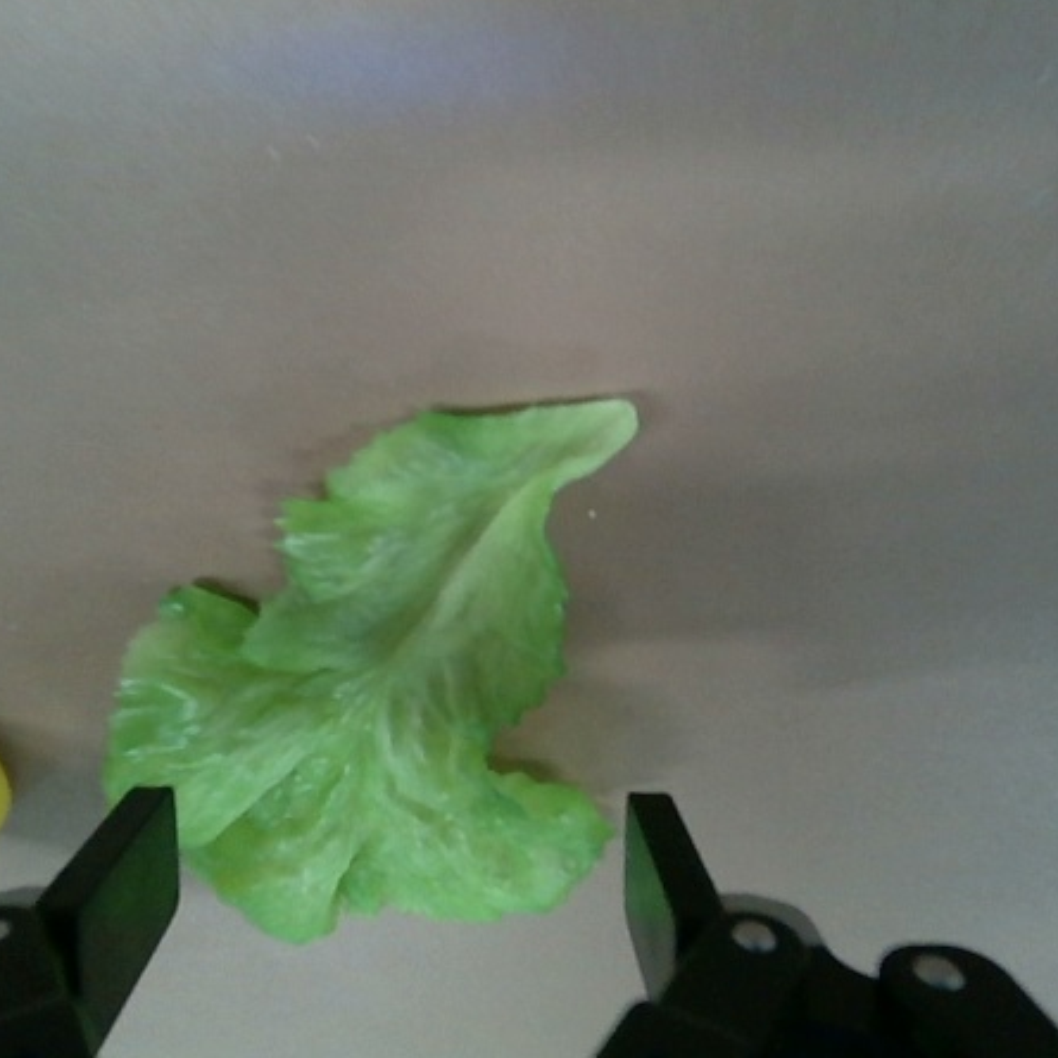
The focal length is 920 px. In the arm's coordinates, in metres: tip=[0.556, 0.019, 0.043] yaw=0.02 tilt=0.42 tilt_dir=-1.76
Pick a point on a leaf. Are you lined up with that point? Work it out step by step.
Leaf: pixel (324, 723)
Going straight down, the gripper lands at: (430, 702)
Offset right in the picture ~ -0.024 m
Offset up in the picture ~ -0.014 m
Picture right, in the arm's axes = (cos(yaw), sin(yaw)) = (cos(0.02), sin(0.02)) = (1.000, 0.020)
Picture up, in the arm's axes = (-sin(yaw), cos(yaw)) = (-0.020, 1.000)
Move = offset right * picture right + offset up * picture up = -0.024 * (1.000, 0.020) + (-0.014) * (-0.020, 1.000) = (-0.024, -0.014) m
Goal = tip + move = (0.556, 0.019) + (-0.024, -0.014) = (0.532, 0.005) m
Distance to move = sqrt((-0.024)**2 + (-0.014)**2) = 0.028 m
Lined up (within 0.02 m)? 0.028 >= 0.02, so no
